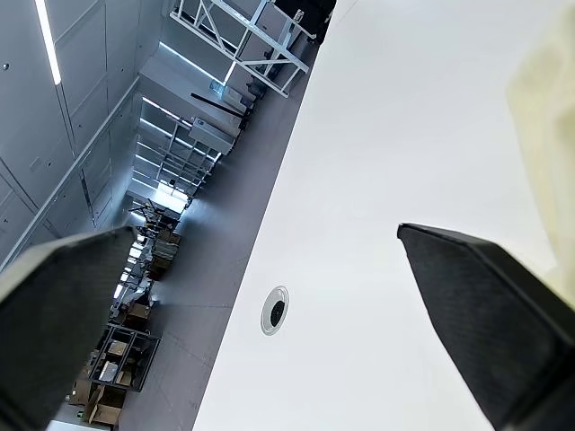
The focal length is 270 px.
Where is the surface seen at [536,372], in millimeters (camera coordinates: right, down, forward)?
(42, 24, 45)

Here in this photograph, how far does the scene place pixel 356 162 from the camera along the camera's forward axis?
0.378 meters

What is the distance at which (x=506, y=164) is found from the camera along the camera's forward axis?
7.27 inches

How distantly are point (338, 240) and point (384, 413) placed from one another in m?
0.179

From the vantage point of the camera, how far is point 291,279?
0.379m

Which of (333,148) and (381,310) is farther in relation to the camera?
(333,148)

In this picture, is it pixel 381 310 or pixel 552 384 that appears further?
pixel 381 310

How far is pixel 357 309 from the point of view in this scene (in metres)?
0.243

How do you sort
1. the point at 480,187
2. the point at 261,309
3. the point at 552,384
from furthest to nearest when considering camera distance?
the point at 261,309, the point at 480,187, the point at 552,384

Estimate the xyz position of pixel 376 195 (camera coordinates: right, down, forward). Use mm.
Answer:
(99, -36, 298)

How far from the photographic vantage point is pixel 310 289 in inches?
12.85

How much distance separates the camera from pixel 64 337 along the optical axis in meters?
0.062

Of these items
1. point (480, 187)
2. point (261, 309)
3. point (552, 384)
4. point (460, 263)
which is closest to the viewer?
point (552, 384)

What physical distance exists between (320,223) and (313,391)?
21.0 cm

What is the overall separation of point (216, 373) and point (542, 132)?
50.7cm

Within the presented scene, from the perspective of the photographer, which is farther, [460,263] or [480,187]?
[480,187]

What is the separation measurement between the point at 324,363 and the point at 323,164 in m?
0.333

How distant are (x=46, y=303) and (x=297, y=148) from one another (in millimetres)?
629

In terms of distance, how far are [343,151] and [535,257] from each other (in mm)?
323

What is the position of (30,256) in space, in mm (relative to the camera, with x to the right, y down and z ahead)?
(-58, 6, 61)

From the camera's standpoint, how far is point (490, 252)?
60 millimetres

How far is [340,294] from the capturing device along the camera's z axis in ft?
0.895

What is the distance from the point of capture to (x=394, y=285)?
0.220 meters
